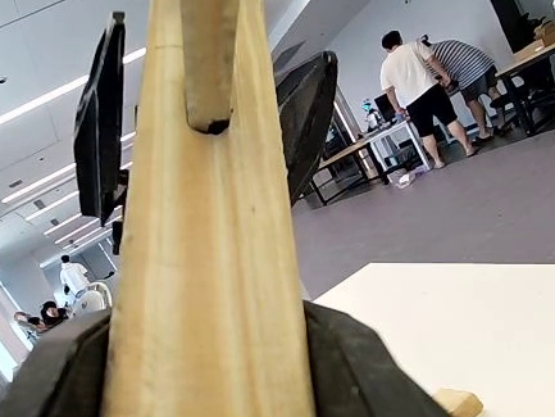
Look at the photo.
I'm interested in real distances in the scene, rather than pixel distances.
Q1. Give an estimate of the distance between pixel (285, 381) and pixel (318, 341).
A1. Around 1.0 cm.

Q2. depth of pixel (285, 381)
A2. Around 7.0 cm.

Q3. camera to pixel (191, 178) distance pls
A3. Around 8.9 cm.

